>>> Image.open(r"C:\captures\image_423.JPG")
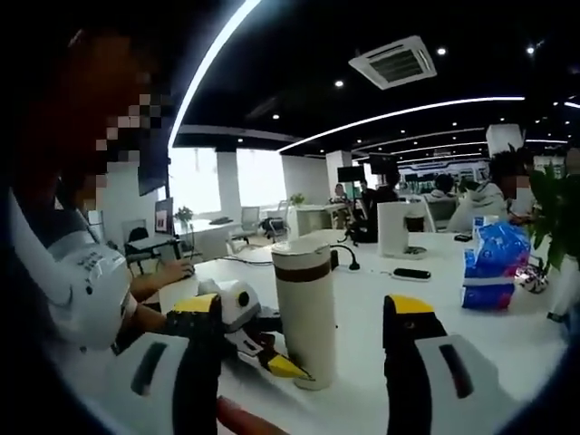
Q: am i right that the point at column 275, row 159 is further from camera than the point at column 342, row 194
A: Yes.
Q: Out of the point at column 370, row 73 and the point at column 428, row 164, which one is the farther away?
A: The point at column 428, row 164.
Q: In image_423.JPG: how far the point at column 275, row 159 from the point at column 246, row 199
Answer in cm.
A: 175 cm.
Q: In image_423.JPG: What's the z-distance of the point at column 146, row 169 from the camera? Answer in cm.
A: 98 cm.
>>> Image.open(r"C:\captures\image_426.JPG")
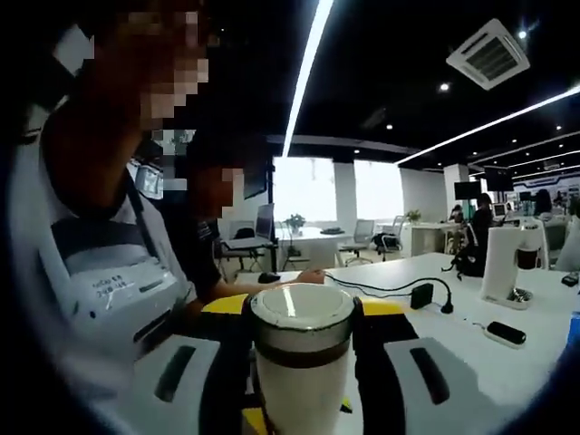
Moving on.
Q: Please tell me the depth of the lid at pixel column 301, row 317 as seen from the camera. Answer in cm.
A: 8 cm.
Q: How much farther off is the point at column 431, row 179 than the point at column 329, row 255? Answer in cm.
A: 207 cm.
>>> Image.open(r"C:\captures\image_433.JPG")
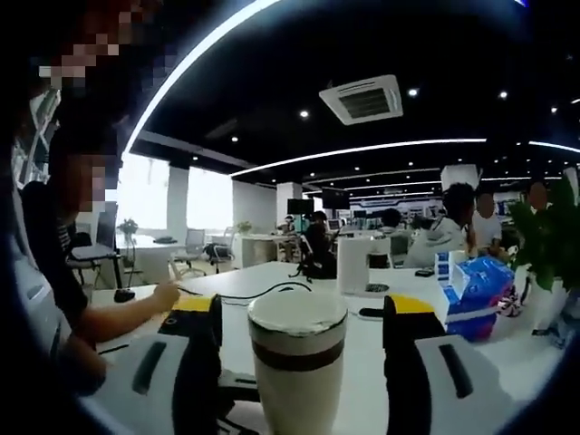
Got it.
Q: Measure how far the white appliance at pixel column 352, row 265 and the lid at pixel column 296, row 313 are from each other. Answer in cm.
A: 61 cm.
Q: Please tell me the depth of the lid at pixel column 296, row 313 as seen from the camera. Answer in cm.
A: 10 cm.
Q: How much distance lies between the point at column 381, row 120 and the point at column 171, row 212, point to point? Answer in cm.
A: 510 cm.
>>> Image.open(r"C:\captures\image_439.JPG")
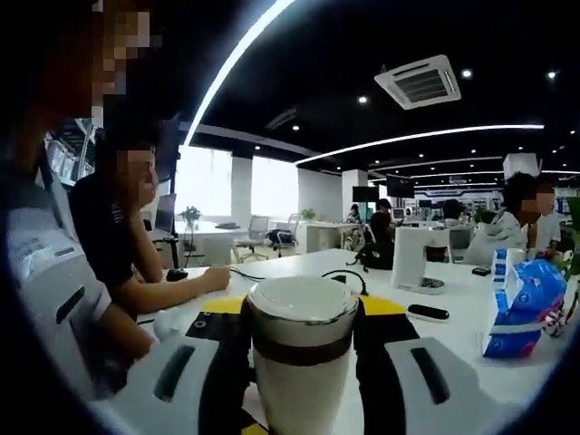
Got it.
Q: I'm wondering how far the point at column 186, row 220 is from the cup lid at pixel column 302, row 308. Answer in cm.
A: 320 cm.
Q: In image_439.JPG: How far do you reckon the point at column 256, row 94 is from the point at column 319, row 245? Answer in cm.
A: 320 cm.
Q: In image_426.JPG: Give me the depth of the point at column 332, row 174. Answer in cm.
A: 503 cm.
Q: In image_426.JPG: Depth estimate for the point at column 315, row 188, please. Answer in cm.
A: 492 cm.
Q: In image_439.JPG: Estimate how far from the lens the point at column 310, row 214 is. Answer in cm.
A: 457 cm.
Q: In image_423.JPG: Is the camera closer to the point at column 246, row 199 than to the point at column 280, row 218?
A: No.
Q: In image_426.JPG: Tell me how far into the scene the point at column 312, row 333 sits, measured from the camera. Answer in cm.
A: 7 cm.
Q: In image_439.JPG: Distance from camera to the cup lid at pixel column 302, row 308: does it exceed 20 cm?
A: No.
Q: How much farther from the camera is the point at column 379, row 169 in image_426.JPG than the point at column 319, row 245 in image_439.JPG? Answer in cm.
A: 124 cm.
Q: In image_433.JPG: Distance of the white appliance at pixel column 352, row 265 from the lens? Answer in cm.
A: 66 cm.
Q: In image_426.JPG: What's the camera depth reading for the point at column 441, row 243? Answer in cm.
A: 295 cm.
